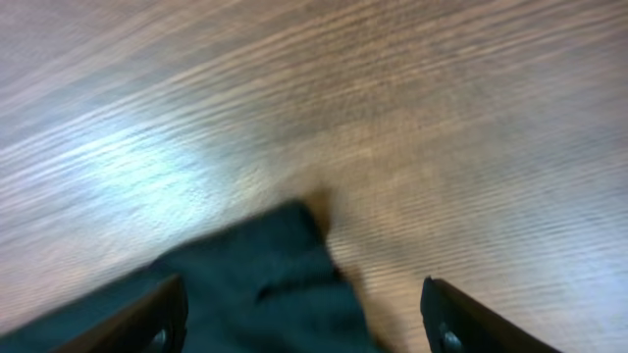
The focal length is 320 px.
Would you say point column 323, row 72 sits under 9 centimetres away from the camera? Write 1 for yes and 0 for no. 0
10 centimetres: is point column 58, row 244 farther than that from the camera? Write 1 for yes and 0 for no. 1
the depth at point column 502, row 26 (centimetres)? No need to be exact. 11 centimetres
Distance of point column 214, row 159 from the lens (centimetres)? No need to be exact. 14 centimetres
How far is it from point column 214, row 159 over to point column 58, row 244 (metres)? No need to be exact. 0.10 metres
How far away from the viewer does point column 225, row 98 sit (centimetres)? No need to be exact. 13 centimetres
